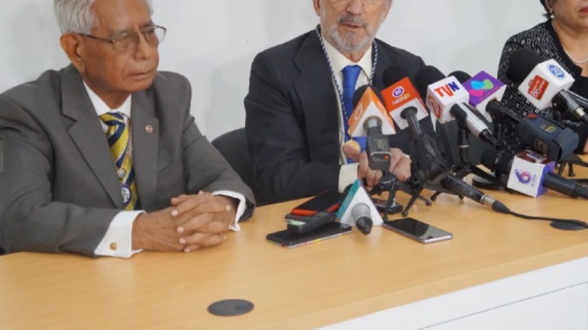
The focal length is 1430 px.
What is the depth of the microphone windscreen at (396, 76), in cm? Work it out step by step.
Edges: (382, 82), (406, 70)
Physical size parallel to the image plane ≈ 4.4 cm
Size in the image = √((406 − 382)² + (82 − 70)²) = 27 px
Depth = focal length × physical size ÷ size in the image = 1430 × 4.4 ÷ 27 = 233.0 cm
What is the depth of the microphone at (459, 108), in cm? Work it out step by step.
Edges: (429, 65), (493, 146)
Physical size parallel to the image plane ≈ 16.4 cm
Size in the image = √((493 − 429)² + (146 − 65)²) = 103 px
Depth = focal length × physical size ÷ size in the image = 1430 × 16.4 ÷ 103 = 227.7 cm
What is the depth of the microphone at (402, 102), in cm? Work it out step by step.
Edges: (385, 70), (422, 134)
Physical size parallel to the image plane ≈ 11.9 cm
Size in the image = √((422 − 385)² + (134 − 70)²) = 74 px
Depth = focal length × physical size ÷ size in the image = 1430 × 11.9 ÷ 74 = 230.0 cm
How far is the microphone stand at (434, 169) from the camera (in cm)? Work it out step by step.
Edges: (426, 133), (405, 215)
Physical size parallel to the image plane ≈ 13.5 cm
Size in the image = √((426 − 405)² + (215 − 133)²) = 85 px
Depth = focal length × physical size ÷ size in the image = 1430 × 13.5 ÷ 85 = 227.1 cm
